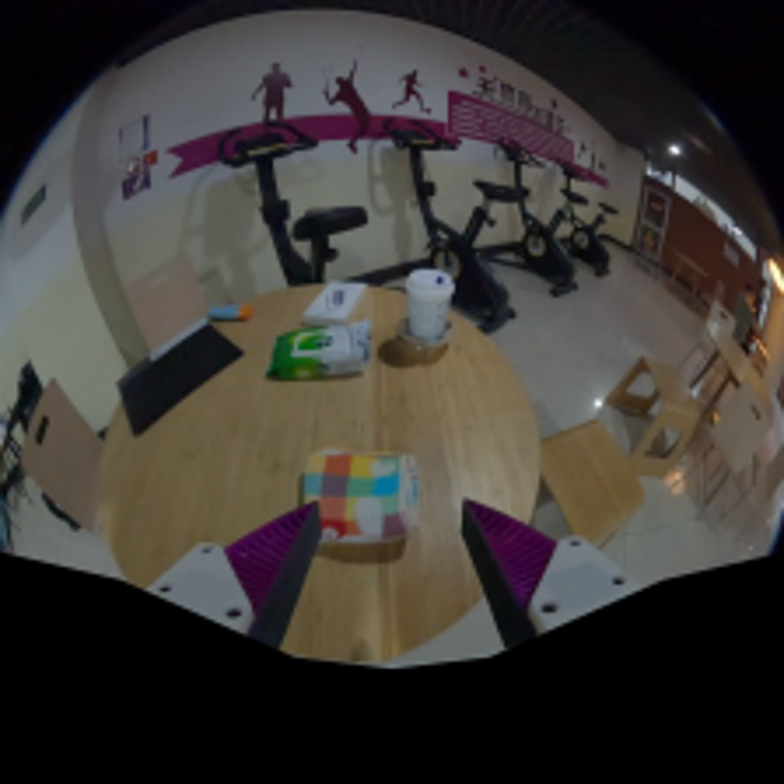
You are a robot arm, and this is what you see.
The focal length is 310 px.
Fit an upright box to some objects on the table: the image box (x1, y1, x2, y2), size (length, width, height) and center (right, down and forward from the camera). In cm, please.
1. colorful checkered tissue pack: [304, 448, 420, 542]; [14.1, 12.3, 6.9]; [-3.9, 13.5, 36.9] cm

